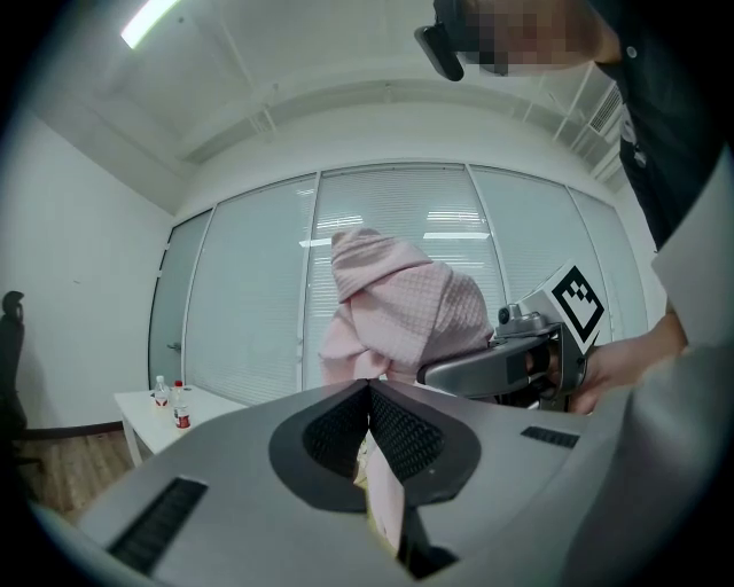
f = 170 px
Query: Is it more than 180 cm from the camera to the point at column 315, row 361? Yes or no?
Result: no
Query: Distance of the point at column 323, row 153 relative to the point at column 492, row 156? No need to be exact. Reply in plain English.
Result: The 3D distance between the point at column 492, row 156 and the point at column 323, row 153 comes to 139 cm.
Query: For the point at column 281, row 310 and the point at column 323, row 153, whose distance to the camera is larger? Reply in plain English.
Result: Depth comparison of the point at column 281, row 310 and the point at column 323, row 153: the farther is the point at column 323, row 153.
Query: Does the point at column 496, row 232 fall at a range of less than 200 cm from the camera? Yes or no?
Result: yes
